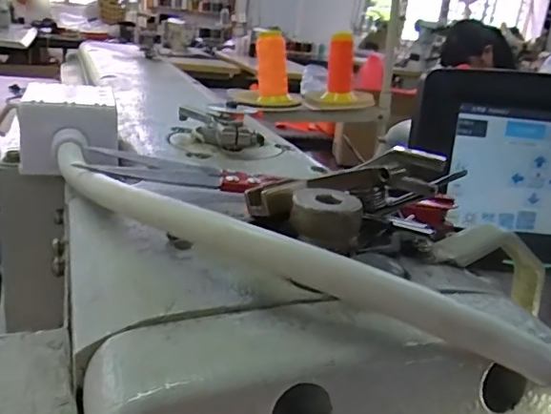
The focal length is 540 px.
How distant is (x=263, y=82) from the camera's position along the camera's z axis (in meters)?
0.882

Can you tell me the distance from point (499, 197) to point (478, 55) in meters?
1.913

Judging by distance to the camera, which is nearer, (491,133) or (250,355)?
(250,355)

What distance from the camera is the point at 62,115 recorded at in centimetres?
21.0

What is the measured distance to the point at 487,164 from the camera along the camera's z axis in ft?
1.238

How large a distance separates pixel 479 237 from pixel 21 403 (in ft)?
0.418

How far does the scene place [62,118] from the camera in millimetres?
210

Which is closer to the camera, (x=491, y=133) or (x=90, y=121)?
(x=90, y=121)

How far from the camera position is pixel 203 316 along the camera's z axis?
114 millimetres

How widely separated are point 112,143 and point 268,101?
0.684 metres

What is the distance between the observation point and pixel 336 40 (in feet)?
3.002

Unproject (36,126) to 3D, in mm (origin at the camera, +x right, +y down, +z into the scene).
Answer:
(-91, -31, 208)

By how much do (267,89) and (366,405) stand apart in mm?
813

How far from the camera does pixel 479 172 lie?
37.9 centimetres

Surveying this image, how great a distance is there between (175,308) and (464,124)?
0.308 metres

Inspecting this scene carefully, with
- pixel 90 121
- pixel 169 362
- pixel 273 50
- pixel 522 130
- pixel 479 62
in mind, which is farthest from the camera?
pixel 479 62

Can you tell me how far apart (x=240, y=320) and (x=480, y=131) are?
0.308 metres

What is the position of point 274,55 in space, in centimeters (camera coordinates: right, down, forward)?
(-0.2, -24.4, 87.5)

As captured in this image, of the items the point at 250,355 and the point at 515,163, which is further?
the point at 515,163

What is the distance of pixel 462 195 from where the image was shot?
0.382m

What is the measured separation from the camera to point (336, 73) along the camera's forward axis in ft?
3.077

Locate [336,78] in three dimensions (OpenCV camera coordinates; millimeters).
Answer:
(106, -224, 946)

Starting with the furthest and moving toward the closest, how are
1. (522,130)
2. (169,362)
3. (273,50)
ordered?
1. (273,50)
2. (522,130)
3. (169,362)
